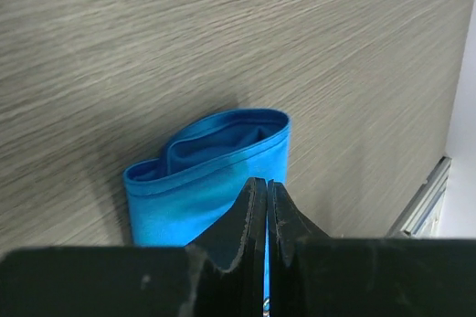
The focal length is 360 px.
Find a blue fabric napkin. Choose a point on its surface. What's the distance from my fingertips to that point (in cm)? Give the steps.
Where the fingertips would meet: at (265, 188), depth ≈ 14.9 cm
Blue fabric napkin: at (179, 192), depth ≈ 14.2 cm
Ahead = object depth - fingertip depth = 14.2 - 14.9 = -0.7 cm
Right of the fingertips ≈ -3.4 cm
Down from the fingertips ≈ 0.1 cm
Distance = sqrt(ahead^2 + right^2 + down^2) = sqrt((-0.7)^2 + (-3.4)^2 + 0.1^2) = 3.5 cm
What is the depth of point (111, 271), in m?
0.032
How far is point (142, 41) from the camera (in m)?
0.141
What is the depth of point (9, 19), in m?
0.106
